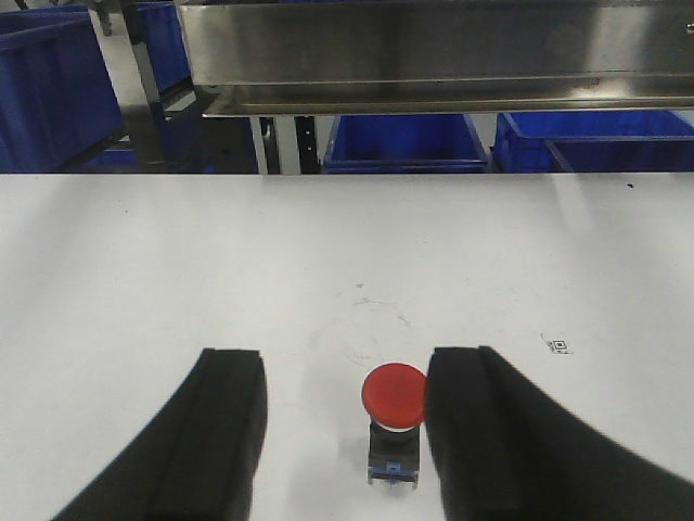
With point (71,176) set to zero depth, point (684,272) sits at -136 millimetres.
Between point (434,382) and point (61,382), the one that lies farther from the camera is point (61,382).
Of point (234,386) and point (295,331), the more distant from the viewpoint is point (295,331).
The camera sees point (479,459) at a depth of 82 millimetres.
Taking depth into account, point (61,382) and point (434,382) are 357 millimetres apart.
